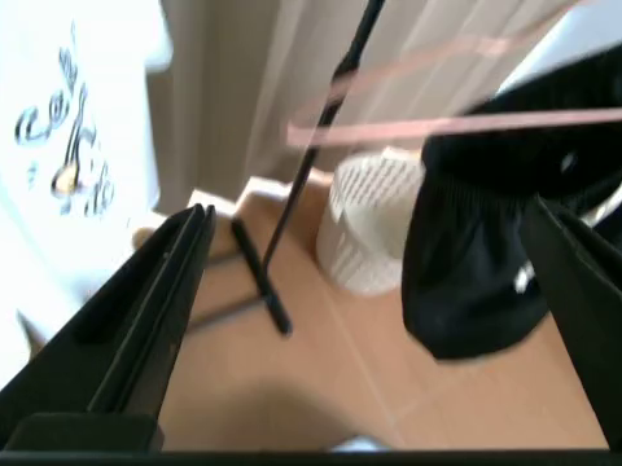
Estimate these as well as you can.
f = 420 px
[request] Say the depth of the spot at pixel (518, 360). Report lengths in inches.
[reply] The spot at pixel (518, 360) sits about 56 inches away.
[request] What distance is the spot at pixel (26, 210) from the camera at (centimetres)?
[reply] It's about 49 centimetres away.
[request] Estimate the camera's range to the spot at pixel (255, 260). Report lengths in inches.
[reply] 52 inches from the camera.
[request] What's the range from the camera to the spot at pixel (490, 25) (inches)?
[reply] Looks like 44 inches.
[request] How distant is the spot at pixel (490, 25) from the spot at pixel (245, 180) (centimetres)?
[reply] approx 82 centimetres
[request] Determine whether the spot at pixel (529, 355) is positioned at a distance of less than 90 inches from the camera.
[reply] Yes.
